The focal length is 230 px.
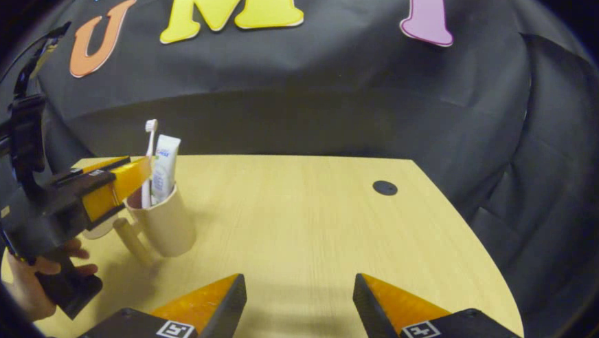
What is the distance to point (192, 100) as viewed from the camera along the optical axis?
0.486 metres

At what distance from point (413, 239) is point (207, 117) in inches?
20.37

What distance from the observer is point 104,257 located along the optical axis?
0.734ft

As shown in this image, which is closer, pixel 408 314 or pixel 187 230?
pixel 408 314

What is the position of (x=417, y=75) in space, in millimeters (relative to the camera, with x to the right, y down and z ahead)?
(274, -260, 440)

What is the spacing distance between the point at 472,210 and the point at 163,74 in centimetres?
109.3

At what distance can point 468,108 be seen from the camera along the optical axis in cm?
47.7

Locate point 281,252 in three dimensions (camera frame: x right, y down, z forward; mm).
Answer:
(-22, 118, 266)

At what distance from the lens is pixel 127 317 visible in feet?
0.178

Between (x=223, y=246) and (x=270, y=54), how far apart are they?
1.398 ft

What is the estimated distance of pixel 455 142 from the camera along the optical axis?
1.729 feet

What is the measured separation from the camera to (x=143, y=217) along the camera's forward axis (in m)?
0.216

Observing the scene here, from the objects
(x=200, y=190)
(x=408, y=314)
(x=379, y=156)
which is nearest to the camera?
(x=408, y=314)

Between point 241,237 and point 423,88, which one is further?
point 423,88

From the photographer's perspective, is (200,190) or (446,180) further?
(446,180)

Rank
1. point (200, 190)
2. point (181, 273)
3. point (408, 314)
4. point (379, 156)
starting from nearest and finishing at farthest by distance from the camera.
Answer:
point (408, 314) < point (181, 273) < point (200, 190) < point (379, 156)

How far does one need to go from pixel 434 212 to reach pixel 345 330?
28.0cm

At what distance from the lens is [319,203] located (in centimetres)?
36.0

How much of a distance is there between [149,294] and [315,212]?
0.275m

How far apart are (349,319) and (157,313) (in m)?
0.190

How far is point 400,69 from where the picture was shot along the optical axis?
0.436 metres

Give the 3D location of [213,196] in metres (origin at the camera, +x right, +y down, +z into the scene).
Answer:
(-0.151, 0.051, 0.374)

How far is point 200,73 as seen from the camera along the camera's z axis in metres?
0.452
